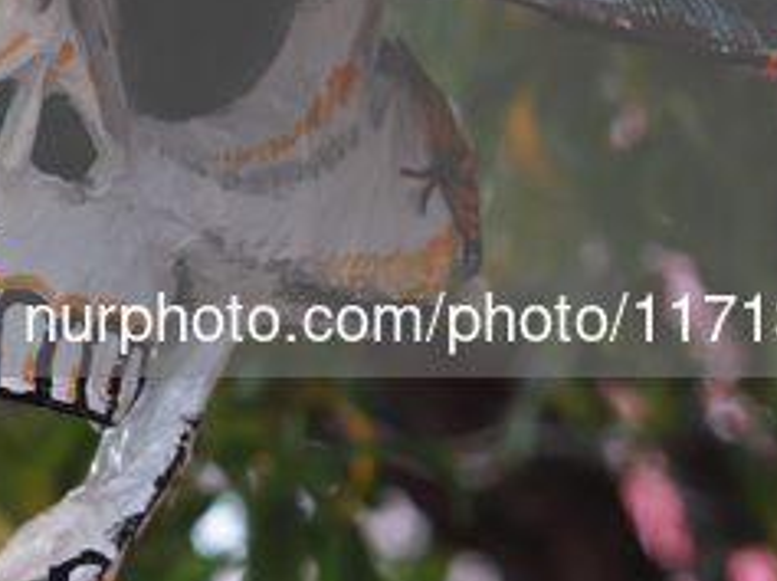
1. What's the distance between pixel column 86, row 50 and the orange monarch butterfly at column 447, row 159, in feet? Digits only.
0.8
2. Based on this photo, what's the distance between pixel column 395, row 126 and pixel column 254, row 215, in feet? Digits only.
0.3
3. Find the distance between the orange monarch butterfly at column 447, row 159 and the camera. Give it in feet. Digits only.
5.1
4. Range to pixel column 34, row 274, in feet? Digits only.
4.5
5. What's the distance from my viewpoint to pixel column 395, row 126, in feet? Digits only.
5.0
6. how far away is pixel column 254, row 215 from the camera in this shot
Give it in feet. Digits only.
4.9
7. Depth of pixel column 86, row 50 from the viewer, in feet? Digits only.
4.7
